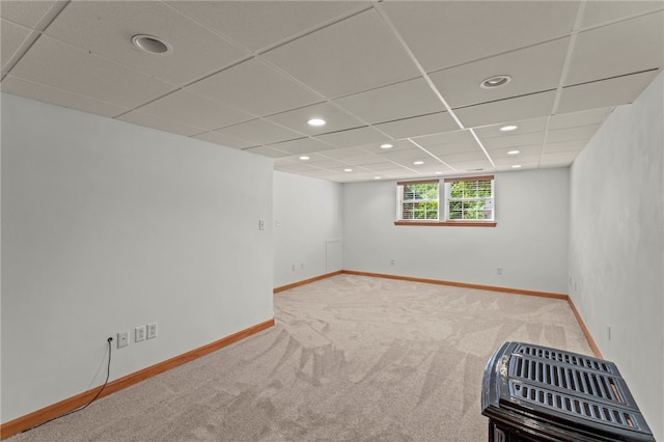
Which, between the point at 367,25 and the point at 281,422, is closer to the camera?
the point at 367,25

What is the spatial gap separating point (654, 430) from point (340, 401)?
184 cm

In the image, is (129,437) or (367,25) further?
(129,437)

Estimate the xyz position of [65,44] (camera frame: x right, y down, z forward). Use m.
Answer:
(-1.22, -0.81, 1.48)

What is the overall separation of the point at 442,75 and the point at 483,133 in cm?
160

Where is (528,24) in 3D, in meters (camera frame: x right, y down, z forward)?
(0.80, -0.80, 1.32)

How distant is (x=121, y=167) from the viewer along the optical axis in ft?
8.79

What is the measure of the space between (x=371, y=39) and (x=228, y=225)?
2.68 metres

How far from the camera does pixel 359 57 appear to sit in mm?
1598

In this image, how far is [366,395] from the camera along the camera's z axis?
2.52m

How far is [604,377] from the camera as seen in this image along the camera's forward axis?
39.2 inches

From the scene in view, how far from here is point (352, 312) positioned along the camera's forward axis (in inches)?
186

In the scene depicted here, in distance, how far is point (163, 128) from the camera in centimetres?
286

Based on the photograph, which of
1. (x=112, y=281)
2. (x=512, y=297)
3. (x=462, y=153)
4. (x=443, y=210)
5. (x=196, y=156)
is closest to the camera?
(x=112, y=281)

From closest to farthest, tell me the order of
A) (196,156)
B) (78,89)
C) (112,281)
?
1. (78,89)
2. (112,281)
3. (196,156)

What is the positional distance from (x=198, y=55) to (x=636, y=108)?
2.71 meters

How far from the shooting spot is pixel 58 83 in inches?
75.9

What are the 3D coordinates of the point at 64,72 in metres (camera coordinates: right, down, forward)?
(-1.47, -0.82, 1.77)

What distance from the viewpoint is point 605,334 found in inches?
112

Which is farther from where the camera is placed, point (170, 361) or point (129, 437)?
point (170, 361)

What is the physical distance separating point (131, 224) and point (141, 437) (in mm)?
1595

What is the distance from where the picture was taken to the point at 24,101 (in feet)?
7.10

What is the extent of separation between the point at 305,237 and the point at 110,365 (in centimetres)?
426
